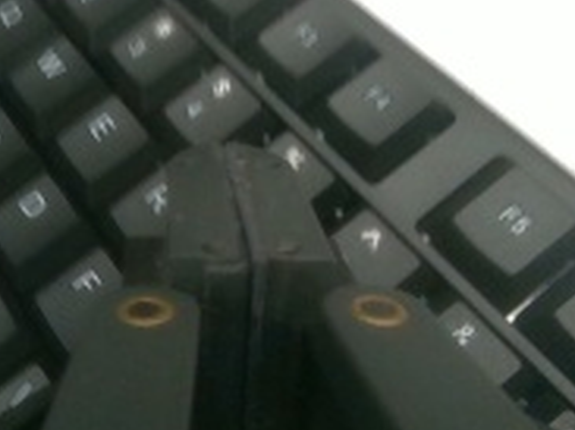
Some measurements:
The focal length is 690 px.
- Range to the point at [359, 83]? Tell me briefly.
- Depth: 4.8 inches.
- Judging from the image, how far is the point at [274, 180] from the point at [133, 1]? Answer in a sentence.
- The distance is about 2.6 inches.
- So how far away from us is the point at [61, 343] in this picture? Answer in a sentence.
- The depth is 4.3 inches.
